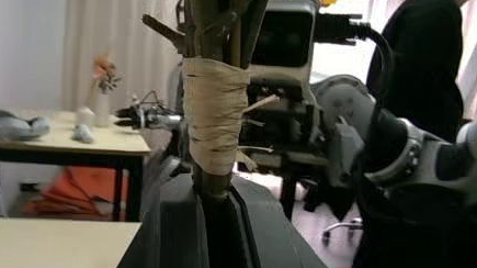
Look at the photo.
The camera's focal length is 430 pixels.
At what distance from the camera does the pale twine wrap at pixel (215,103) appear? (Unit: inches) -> 3
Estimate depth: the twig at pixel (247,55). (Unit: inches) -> 3
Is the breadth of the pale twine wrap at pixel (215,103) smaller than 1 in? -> yep
